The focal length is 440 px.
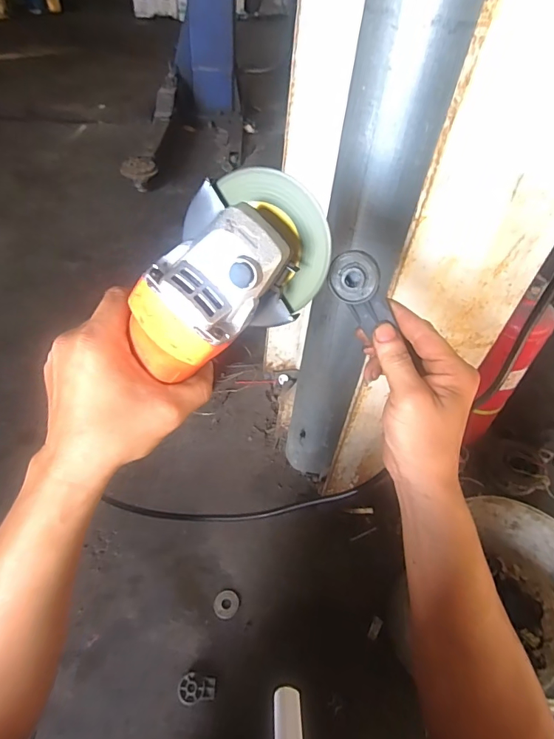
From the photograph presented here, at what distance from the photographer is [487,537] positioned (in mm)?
724

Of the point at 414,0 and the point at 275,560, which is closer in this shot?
the point at 414,0

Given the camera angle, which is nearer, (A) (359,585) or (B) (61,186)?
(A) (359,585)

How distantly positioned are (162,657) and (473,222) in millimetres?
766

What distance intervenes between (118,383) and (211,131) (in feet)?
7.984

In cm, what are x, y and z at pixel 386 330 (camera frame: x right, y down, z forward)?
(8.3, -2.9, 33.0)

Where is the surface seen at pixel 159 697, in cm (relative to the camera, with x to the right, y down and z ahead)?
(-17.8, 49.8, 66.2)

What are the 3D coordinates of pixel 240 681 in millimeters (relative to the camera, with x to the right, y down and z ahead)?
(-57, 489, 683)

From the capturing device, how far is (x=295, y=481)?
93.6 centimetres

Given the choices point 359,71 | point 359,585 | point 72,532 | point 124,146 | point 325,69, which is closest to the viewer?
point 72,532

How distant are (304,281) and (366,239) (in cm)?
27.7

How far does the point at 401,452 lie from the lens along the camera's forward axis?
0.311 metres

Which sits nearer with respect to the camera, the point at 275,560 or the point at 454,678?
the point at 454,678

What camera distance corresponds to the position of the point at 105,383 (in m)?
0.273

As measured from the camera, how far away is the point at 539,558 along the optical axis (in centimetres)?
70.1

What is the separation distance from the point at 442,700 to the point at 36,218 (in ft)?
6.339

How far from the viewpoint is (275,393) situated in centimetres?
110.7

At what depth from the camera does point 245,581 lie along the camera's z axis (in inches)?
30.89

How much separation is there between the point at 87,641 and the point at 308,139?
2.911ft

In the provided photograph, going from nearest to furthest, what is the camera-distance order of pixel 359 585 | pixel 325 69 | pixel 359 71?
pixel 359 71 < pixel 325 69 < pixel 359 585

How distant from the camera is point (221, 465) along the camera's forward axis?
0.939m

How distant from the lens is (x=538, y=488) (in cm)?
93.6

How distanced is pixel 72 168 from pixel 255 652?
2.205m
